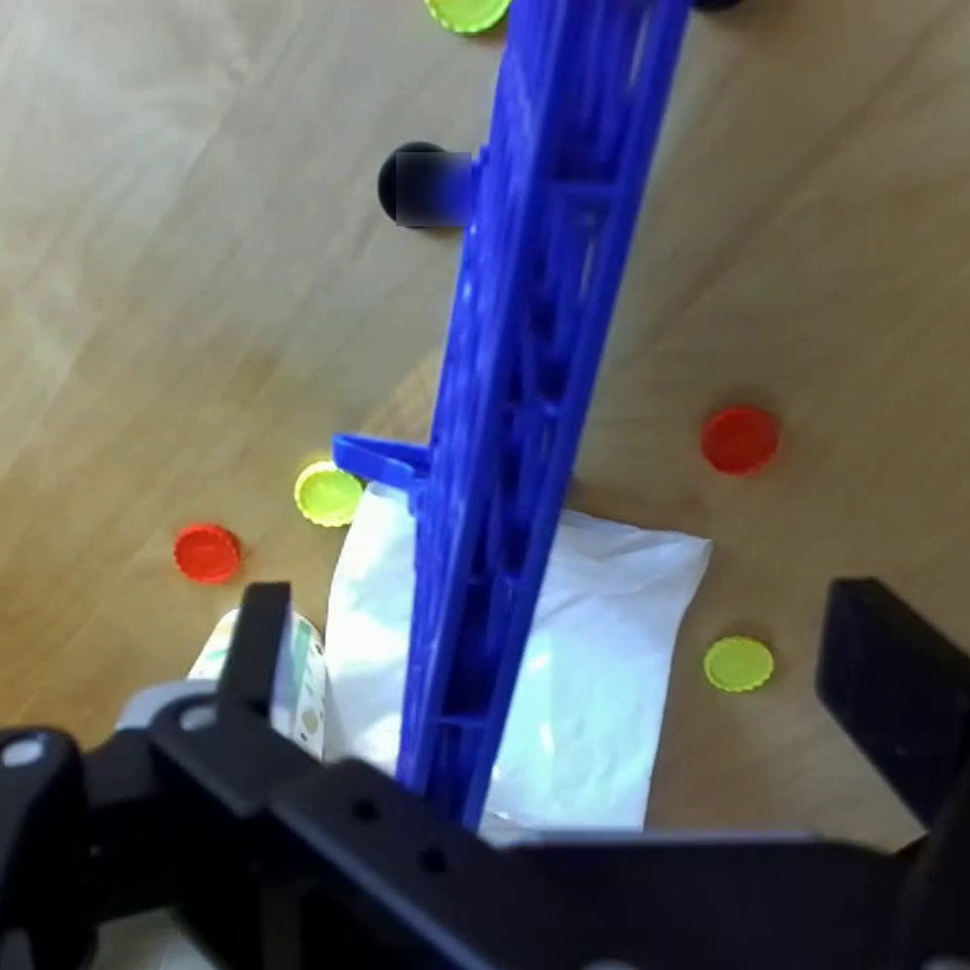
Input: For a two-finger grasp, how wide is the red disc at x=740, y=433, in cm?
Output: 3.2 cm.
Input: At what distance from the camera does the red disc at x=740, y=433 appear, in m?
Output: 0.417 m.
